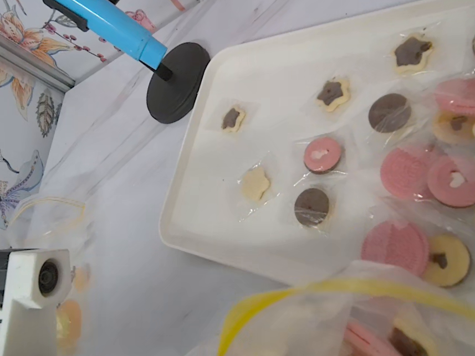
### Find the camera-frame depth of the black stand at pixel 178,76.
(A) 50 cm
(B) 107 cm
A

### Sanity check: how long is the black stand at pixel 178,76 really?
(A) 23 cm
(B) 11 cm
B

